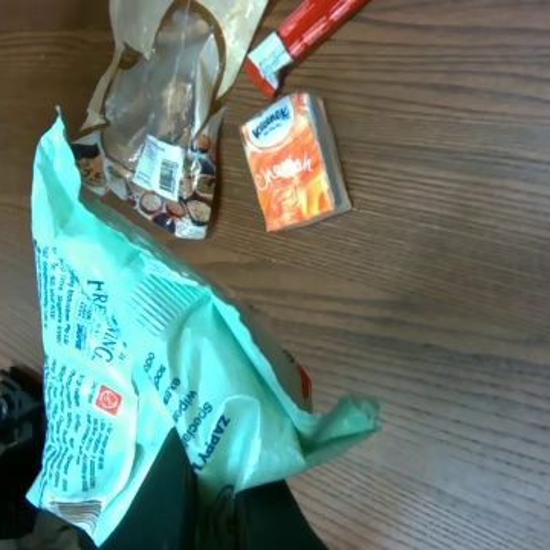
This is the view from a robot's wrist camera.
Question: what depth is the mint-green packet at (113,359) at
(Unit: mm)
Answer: 102 mm

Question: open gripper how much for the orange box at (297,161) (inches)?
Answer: 2.2 in

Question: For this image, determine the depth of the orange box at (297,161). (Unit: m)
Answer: 0.307 m

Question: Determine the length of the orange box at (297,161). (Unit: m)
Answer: 0.080 m

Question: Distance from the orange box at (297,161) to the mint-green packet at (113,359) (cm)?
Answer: 23.3 cm

